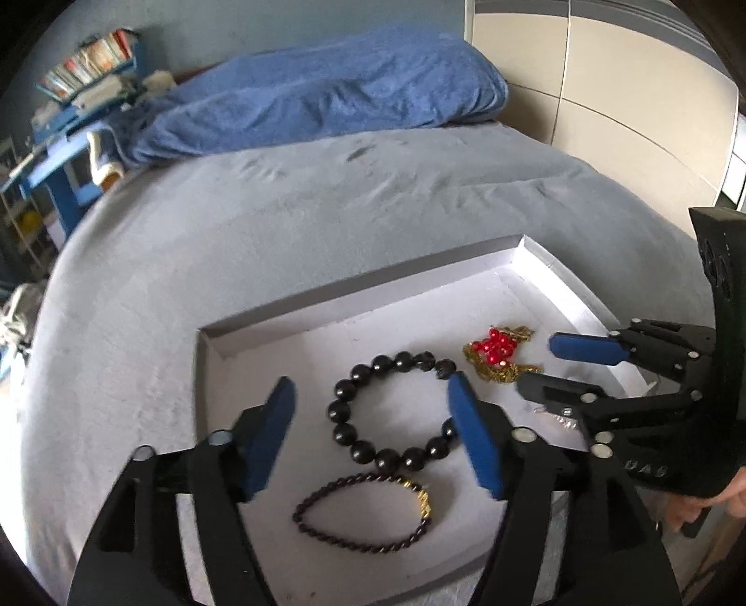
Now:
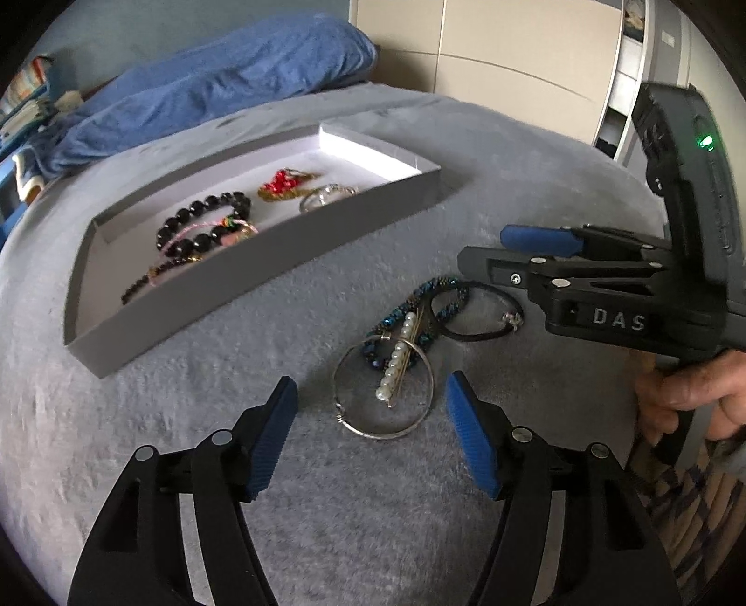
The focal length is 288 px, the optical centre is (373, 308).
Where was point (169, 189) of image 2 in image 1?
[325, 304]
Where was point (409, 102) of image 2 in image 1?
[556, 169]
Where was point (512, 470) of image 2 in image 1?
on the gripper
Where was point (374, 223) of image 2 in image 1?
hidden
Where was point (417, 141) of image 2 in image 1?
[598, 262]
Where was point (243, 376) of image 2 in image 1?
out of view
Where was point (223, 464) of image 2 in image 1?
on the gripper
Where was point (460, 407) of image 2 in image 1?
on the gripper
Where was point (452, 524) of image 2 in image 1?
out of view
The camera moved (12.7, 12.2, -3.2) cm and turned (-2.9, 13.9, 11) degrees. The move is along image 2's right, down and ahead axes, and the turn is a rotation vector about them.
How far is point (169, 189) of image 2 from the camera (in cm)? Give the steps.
In image 1: (325, 304)
Lens distortion: too large to triangulate
Depth ≈ 22.4 cm
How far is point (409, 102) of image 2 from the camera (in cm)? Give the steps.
In image 1: (556, 169)
Lens distortion: too large to triangulate
Depth ≈ 59.5 cm
